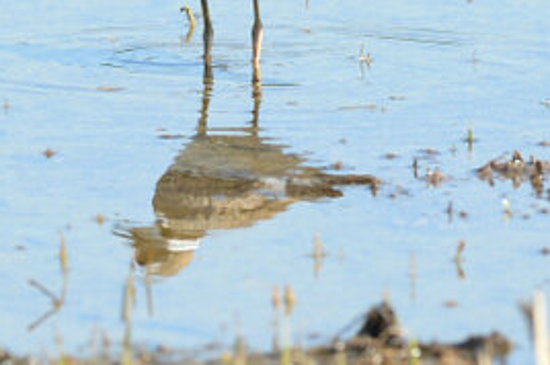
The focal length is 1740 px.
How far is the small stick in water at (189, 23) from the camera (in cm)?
1196.9
